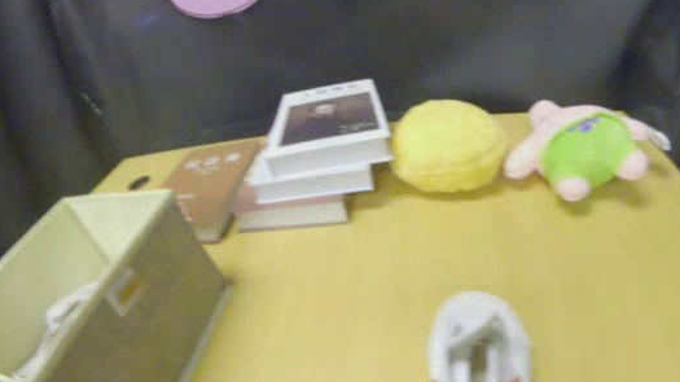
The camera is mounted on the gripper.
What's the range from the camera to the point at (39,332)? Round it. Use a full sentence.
From the lens, the point at (39,332) is about 15 inches away.
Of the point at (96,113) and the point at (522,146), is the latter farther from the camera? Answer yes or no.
no
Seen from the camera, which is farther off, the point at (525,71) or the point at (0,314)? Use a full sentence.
In this photo, of the point at (525,71) and the point at (0,314), the more distant one is the point at (525,71).
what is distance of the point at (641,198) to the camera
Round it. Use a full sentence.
The camera is separated from the point at (641,198) by 19 inches.
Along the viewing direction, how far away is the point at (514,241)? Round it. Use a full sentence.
As far as I can tell, the point at (514,241) is 19 inches from the camera.
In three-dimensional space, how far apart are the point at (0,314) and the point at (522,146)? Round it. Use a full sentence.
Taking depth into account, the point at (0,314) and the point at (522,146) are 28 inches apart.
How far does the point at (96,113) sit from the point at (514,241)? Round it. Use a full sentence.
distance from the point at (514,241) to the point at (96,113) is roughly 44 inches
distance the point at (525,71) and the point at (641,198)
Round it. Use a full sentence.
Measured in 3D, the distance from the point at (525,71) to the point at (641,198) is 17 inches.
